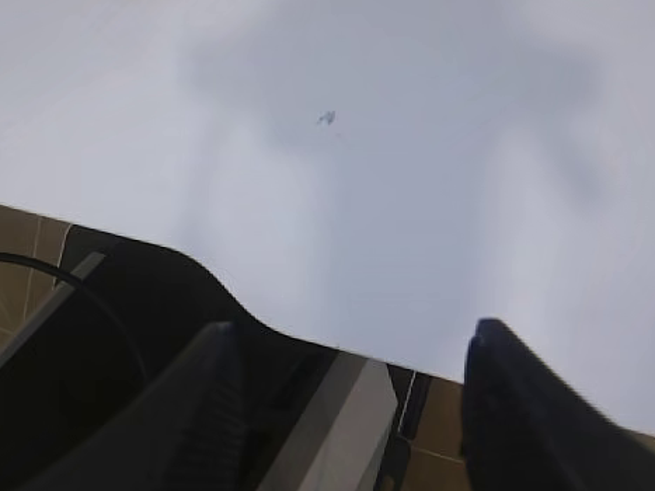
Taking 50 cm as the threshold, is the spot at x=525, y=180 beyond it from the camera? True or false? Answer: False.
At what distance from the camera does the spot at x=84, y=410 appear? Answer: ~62.2 cm.
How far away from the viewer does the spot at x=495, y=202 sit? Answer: ~28.2 cm.
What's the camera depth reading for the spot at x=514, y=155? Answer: ~27.8 cm.
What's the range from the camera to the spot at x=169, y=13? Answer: ~29.7 cm.
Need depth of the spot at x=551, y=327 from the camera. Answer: ~28.5 cm.
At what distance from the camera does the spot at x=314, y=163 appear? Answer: ~29.5 cm.
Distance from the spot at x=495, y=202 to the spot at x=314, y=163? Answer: ~7.8 cm.
